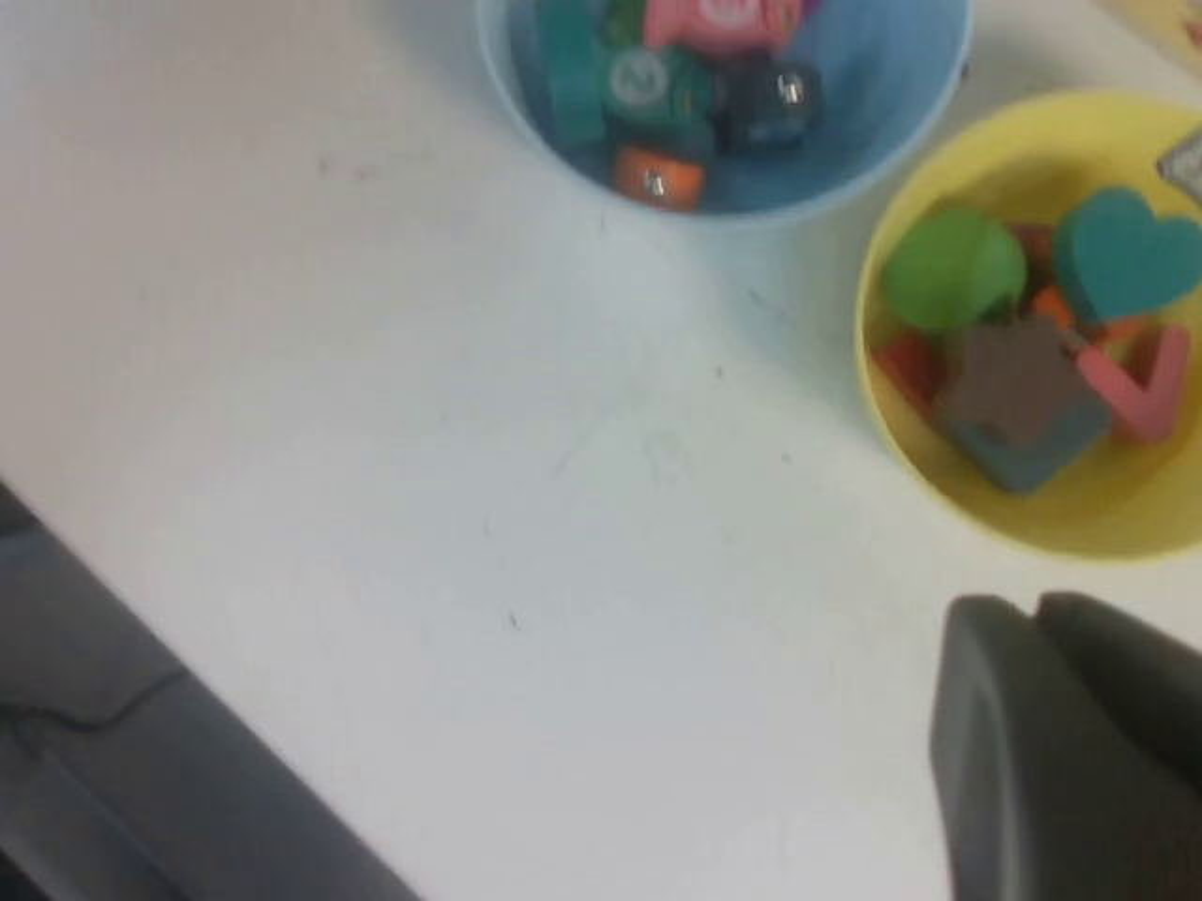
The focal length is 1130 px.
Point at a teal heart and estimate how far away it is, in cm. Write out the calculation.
Location: (1127, 254)
Opposite edges: (1127, 188), (1127, 316)
Apparent size = 316 - 188 = 128 px
Actual size: about 3.3 cm
Depth = focal length * actual size / apparent size = 1130 * 3.3 / 128 = 29.1 cm
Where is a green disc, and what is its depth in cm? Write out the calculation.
Location: (956, 269)
Opposite edges: (928, 215), (972, 323)
Apparent size = sqrt((972 - 928)^2 + (323 - 215)^2) = 117 px
Actual size: about 3.1 cm
Depth = focal length * actual size / apparent size = 1130 * 3.1 / 117 = 29.9 cm
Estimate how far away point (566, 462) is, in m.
0.326
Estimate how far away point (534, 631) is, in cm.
32.3
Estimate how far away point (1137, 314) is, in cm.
29.1
